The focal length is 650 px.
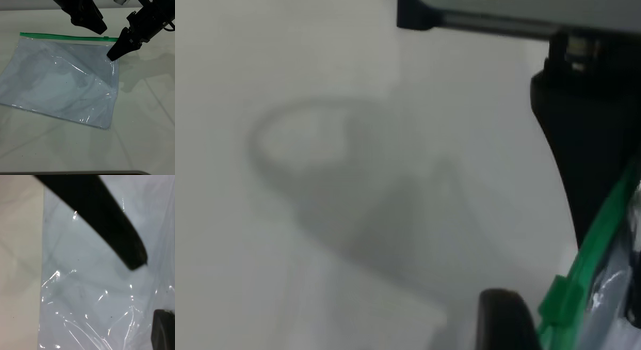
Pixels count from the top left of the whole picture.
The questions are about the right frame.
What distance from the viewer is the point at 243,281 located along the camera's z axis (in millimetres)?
249

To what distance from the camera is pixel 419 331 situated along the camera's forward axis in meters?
0.250

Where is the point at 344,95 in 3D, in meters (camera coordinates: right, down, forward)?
(-0.027, -0.035, 0.285)

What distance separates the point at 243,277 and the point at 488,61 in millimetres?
143

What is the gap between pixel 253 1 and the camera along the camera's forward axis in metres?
0.297

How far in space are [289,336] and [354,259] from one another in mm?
38

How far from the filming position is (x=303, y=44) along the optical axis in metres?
0.292

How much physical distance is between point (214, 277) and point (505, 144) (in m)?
0.133

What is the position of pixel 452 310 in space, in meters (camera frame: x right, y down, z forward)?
(0.017, 0.053, 0.254)

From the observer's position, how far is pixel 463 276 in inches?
10.24

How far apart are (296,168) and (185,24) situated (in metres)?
0.085

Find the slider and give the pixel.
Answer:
[560,302]

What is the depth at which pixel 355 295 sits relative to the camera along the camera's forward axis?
253 mm

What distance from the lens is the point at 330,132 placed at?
0.277m

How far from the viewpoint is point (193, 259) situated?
0.250 m
